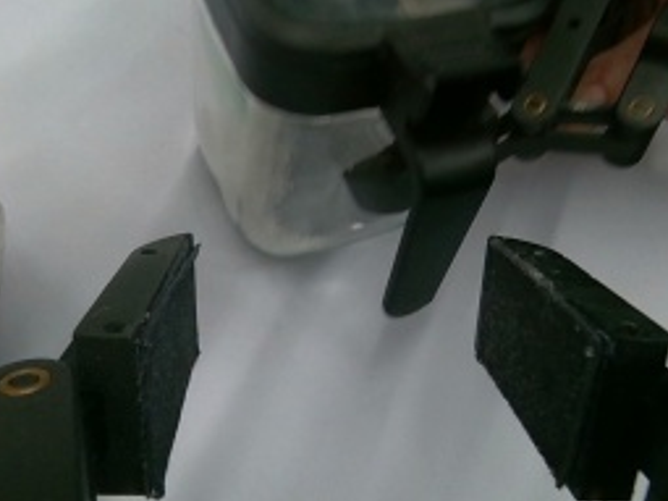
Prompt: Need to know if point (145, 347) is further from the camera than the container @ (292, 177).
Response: no

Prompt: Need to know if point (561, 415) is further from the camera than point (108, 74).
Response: no

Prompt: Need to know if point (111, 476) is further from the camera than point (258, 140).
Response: no

